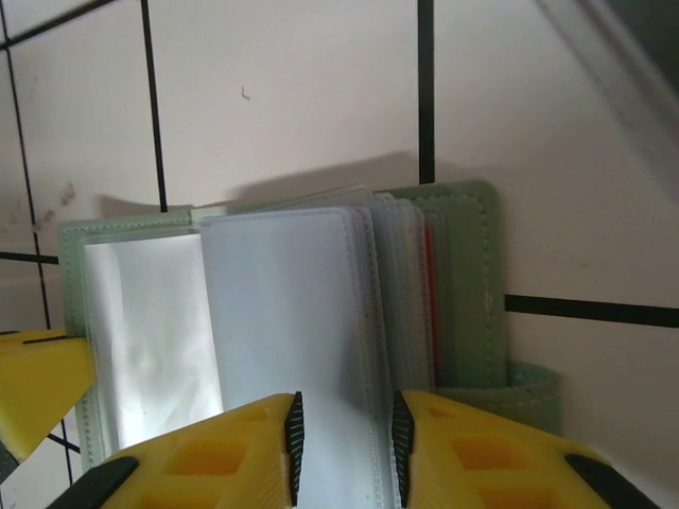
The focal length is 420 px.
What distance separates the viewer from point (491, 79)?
0.09 metres

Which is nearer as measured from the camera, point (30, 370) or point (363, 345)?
point (363, 345)

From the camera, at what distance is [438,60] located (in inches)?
3.80

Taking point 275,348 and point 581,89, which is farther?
point 275,348

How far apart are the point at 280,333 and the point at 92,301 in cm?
9.1

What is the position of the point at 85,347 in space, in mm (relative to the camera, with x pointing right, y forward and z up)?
(-96, 157, -33)

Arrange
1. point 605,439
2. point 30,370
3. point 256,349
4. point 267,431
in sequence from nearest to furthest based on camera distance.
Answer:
point 267,431, point 605,439, point 256,349, point 30,370

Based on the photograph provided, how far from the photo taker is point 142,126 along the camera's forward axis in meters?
0.15

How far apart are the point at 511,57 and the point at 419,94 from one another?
0.83 inches

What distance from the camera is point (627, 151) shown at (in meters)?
0.08

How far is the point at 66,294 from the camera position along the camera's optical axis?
16.1 cm

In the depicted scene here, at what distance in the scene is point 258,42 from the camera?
0.12 m

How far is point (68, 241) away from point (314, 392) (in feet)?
0.38

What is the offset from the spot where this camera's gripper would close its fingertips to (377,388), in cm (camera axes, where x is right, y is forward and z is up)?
(0.7, 0.2, 0.5)

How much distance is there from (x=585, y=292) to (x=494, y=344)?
22mm

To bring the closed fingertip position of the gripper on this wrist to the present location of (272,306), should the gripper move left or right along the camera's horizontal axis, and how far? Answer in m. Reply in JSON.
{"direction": "left", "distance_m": 0.019}

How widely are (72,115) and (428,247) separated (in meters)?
0.16

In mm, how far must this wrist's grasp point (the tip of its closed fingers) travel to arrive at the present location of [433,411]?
23

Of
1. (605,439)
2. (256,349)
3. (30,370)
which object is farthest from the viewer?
(30,370)

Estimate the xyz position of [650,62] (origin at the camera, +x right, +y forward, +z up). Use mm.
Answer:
(58, 77, 36)

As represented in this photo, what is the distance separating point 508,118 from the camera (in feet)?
0.30

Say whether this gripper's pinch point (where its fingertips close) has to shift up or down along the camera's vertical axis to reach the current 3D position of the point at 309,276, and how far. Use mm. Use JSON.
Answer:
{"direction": "up", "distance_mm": 30}

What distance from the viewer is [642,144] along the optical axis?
0.08m

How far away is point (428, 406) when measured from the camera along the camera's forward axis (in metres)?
0.08

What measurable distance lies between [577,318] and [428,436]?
0.150 ft

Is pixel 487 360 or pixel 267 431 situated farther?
pixel 487 360

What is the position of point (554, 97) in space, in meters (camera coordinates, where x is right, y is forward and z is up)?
(0.044, 0.086, 0.033)
